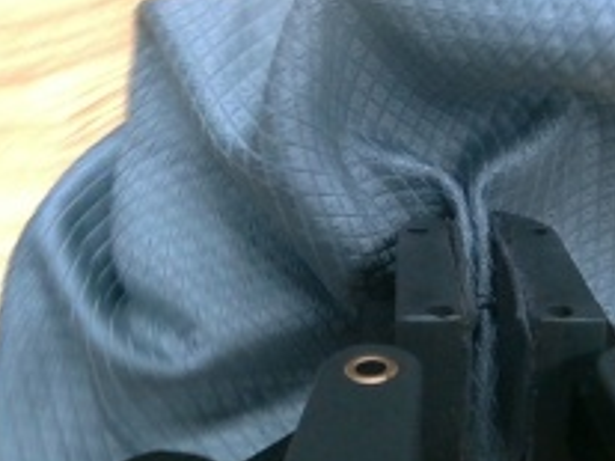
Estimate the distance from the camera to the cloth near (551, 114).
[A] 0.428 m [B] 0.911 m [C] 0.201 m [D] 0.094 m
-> D
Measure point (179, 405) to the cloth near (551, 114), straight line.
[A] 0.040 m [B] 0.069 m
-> B
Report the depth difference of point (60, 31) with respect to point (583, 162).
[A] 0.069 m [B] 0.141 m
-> A
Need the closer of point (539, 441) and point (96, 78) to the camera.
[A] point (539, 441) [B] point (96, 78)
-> A
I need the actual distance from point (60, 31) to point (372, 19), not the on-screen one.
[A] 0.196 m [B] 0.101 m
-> B
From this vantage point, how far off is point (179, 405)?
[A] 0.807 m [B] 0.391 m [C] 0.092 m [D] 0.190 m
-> C
